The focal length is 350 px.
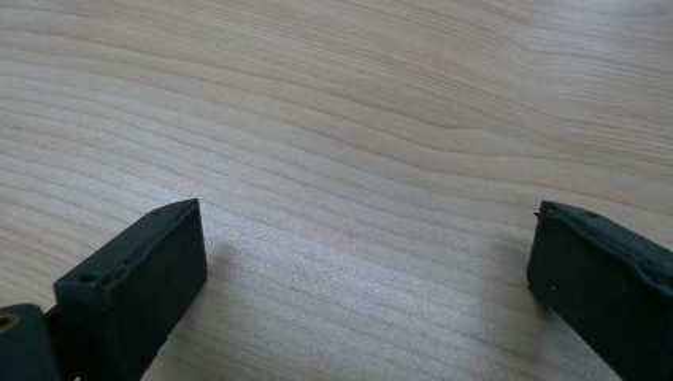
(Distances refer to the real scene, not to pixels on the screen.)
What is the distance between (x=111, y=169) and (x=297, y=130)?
6.5 centimetres

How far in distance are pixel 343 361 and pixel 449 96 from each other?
99 millimetres

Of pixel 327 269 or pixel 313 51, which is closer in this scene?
pixel 327 269

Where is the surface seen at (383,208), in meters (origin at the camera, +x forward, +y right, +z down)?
(0.111, 0.015, 0.006)

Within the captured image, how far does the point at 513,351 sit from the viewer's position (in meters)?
0.093

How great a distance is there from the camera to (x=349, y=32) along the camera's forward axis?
0.475ft

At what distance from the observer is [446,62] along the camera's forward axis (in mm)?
137

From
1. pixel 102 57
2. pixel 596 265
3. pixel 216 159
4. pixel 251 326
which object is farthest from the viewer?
pixel 102 57

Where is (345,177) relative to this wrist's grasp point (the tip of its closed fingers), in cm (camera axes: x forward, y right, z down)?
(0.3, -0.6, -1.1)

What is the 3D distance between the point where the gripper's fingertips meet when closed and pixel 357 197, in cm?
0.4

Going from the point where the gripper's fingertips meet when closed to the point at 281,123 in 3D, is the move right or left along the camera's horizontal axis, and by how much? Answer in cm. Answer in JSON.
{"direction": "left", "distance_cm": 2.8}

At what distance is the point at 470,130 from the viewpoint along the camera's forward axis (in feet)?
0.406

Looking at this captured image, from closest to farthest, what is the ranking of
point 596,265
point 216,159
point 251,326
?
point 596,265, point 251,326, point 216,159

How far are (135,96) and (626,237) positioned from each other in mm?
154

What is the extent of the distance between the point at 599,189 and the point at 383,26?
0.102 m

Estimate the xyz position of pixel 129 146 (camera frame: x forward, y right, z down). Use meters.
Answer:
(0.121, -0.073, -0.015)

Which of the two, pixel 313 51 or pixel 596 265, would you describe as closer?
pixel 596 265

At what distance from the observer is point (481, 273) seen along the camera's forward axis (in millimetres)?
102

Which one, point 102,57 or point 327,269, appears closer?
point 327,269

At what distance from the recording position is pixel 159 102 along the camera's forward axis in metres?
0.129

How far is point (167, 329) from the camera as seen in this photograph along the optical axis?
0.070 meters

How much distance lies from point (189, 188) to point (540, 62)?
0.142 metres

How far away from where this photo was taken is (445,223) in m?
0.109

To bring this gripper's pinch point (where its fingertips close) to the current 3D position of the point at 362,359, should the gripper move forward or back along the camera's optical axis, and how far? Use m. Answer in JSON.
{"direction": "back", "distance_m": 0.020}

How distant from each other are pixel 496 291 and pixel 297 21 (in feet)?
0.424

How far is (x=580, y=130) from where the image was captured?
0.124 m

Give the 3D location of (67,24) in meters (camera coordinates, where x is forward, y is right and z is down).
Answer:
(0.147, -0.115, -0.071)
